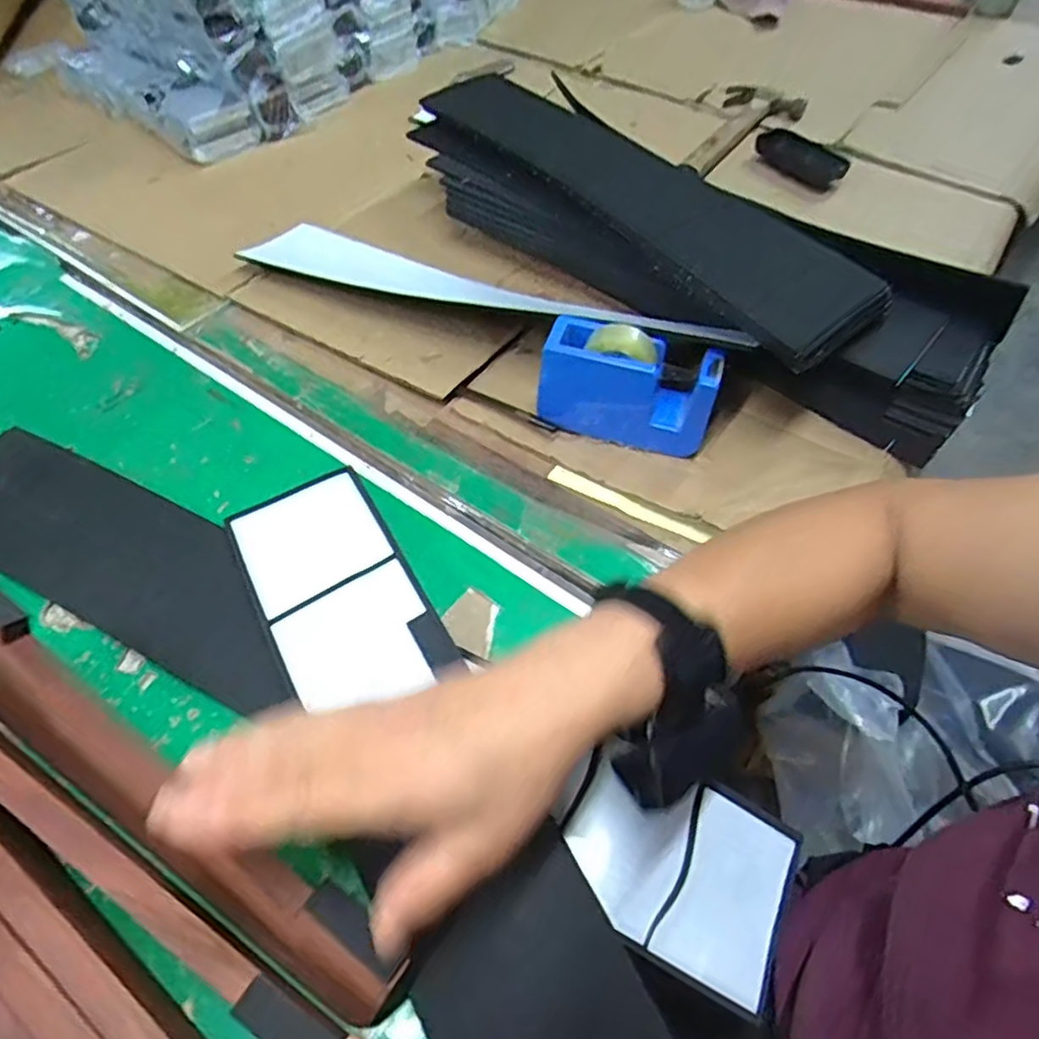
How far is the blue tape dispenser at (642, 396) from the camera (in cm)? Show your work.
Endpoints: (541, 366), (715, 407)
Actual size ≈ 13.6 cm
Size in the image = sqrt((715 - 541)^2 + (407 - 366)^2) = 179 px
Focal length ≈ 670 px
Distance from the camera = focal length * actual size / size in the image = 670 * 13.6 / 179 = 50.9 cm
